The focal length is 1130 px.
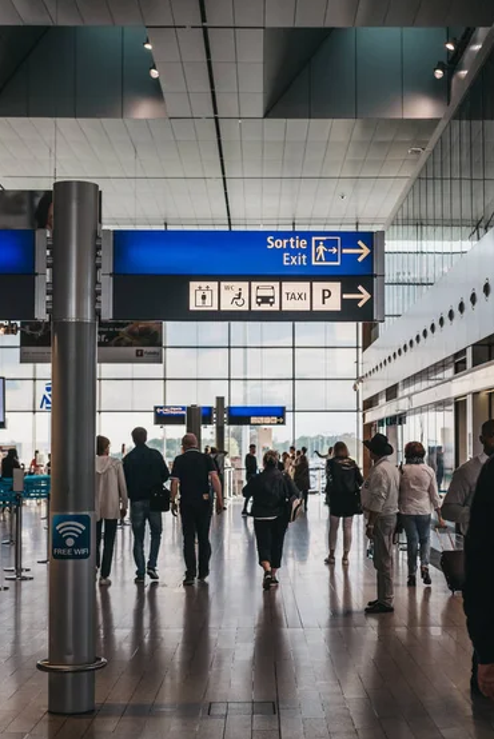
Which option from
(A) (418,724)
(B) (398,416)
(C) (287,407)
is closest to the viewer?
(A) (418,724)

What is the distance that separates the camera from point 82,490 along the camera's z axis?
22.5 ft

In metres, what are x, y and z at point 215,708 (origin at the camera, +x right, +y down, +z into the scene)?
(-0.19, 2.03, 6.80)

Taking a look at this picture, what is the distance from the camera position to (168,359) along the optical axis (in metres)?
43.9

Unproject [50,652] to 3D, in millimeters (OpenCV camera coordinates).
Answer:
(-1171, 1687, 6749)

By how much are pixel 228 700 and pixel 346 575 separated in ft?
24.4

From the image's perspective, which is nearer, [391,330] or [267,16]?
[267,16]

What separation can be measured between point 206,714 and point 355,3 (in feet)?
36.3

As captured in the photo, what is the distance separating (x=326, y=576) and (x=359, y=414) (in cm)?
3004

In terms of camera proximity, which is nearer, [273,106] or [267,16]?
[267,16]

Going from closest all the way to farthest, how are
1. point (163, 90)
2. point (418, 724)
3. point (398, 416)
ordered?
1. point (418, 724)
2. point (163, 90)
3. point (398, 416)

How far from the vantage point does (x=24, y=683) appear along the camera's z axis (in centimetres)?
752

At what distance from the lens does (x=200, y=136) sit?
21.8 metres

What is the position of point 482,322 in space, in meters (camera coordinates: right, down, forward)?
(3.54, -0.71, 17.05)

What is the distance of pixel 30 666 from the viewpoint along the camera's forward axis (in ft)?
26.7

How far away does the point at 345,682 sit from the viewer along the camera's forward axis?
7575 mm

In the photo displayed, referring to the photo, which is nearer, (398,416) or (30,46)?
(30,46)

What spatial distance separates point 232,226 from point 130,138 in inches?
387

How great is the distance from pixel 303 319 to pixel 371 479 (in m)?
3.98

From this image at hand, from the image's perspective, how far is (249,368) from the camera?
1739 inches

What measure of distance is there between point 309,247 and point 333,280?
0.95 ft

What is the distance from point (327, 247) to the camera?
7.97m

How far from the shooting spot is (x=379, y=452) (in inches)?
465
